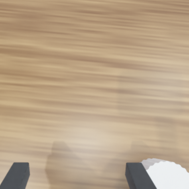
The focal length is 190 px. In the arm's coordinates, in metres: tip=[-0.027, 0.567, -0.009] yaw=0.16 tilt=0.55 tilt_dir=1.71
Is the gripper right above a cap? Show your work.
Cap: at (168, 174)
Spot straight below the gripper: (76, 160)
Gap right in the image: about 0.065 m
Gap up in the image: about -0.007 m
Image right, in the arm's axes = (cos(yaw), sin(yaw)) = (cos(0.16), sin(0.16)) = (0.987, 0.159)
Image up, in the arm's axes = (-sin(yaw), cos(yaw)) = (-0.159, 0.987)
Move = gap right * image right + gap up * image up = 0.065 * (0.987, 0.159) + (-0.007) * (-0.159, 0.987) = (0.065, 0.003) m
Target = tip + move = (-0.027, 0.567) + (0.065, 0.003) = (0.038, 0.570) m
Length of the move = sqrt(0.065^2 + 0.003^2) = 0.065 m
Lined up (within 0.02 m)? 0.065 >= 0.02, so no
